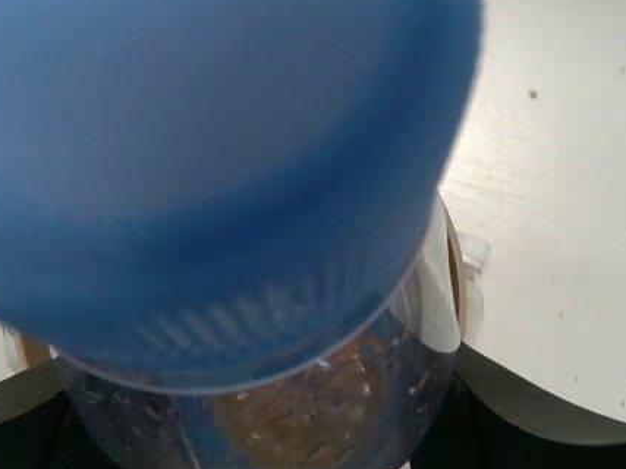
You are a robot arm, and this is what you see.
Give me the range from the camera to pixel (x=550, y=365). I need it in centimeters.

46 centimeters

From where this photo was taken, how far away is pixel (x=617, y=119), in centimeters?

47 centimeters

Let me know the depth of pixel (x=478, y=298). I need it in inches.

18 inches

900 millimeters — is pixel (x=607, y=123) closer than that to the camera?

Yep

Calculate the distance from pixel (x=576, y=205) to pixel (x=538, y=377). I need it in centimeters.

14 centimeters

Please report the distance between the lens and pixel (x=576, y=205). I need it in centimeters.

46 centimeters

